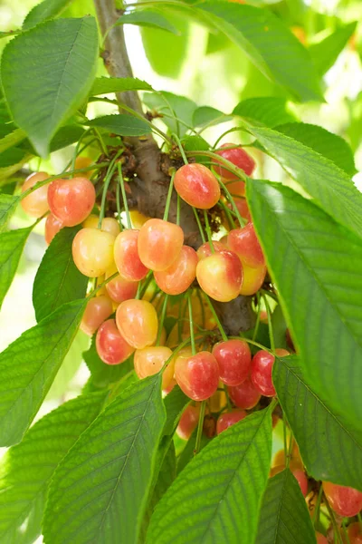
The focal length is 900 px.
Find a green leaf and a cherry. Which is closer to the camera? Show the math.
Green leaf: at (58, 276), depth ≈ 45.2 cm
Cherry: at (159, 244), depth ≈ 39.3 cm
Comparison: 39.3 < 45.2
Closer to the camera: cherry
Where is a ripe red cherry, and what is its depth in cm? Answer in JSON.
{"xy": [220, 276], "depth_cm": 39.3}
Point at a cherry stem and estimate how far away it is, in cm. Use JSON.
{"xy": [124, 197], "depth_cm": 42.6}
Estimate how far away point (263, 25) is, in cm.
51.3
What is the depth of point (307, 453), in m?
0.379
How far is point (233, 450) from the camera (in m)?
0.383
